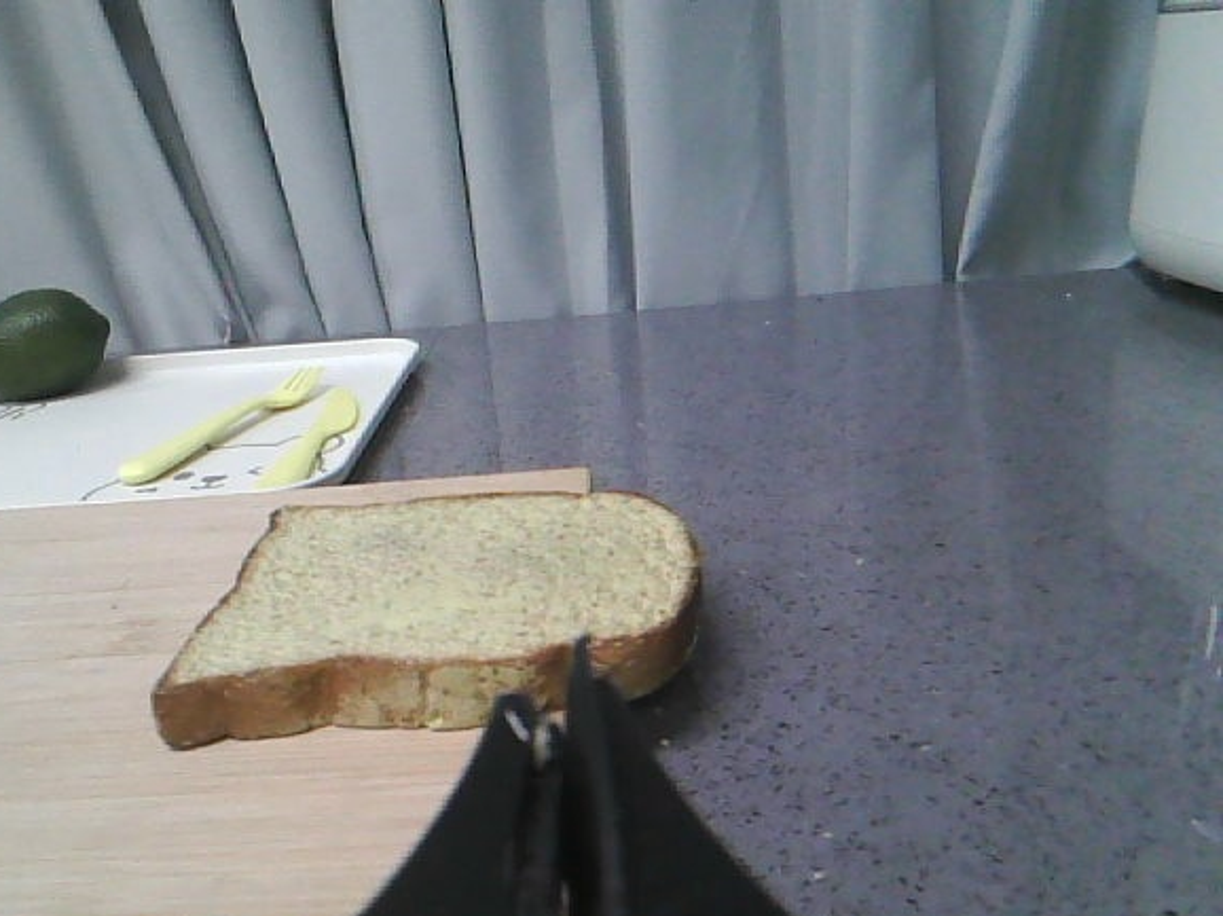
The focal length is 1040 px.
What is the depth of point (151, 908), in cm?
21.7
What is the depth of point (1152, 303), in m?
0.638
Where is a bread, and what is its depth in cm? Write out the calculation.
Position in the image: (451, 608)
Edges: (192, 631), (701, 593)
Apparent size = √((701 - 192)² + (631 - 593)²) = 510 px
Physical size ≈ 14.1 cm
Depth = focal length · physical size / apparent size = 1040 · 14.1 / 510 = 28.8 cm
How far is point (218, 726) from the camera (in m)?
0.268
